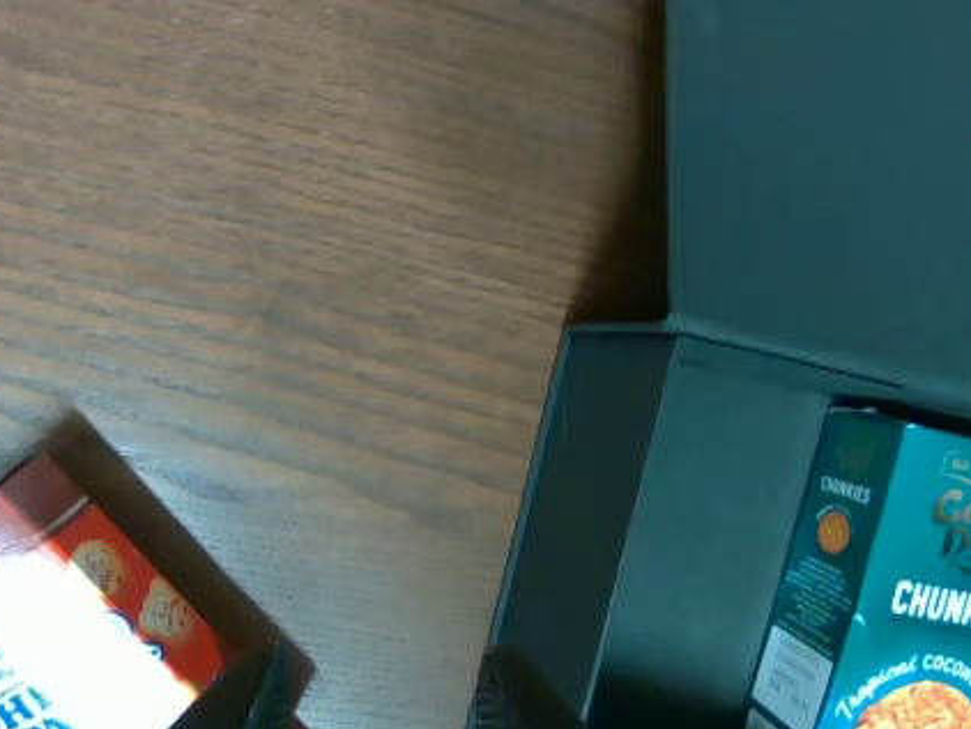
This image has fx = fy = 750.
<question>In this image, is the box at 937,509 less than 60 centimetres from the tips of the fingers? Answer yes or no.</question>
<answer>yes</answer>
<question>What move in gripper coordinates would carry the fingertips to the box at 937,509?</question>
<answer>right 20.2 centimetres, down 7.6 centimetres and forward 15.4 centimetres</answer>
